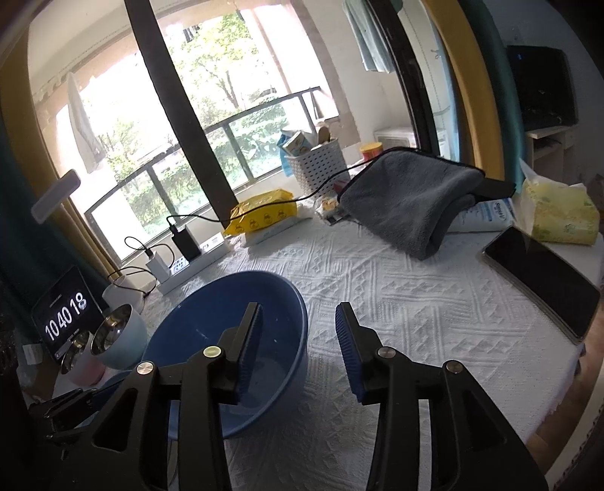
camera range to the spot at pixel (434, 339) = 16.9 cm.
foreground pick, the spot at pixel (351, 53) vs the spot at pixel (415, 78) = The spot at pixel (415, 78).
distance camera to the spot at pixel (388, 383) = 6.2 cm.
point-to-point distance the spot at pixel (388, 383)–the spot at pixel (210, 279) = 40.6 cm.
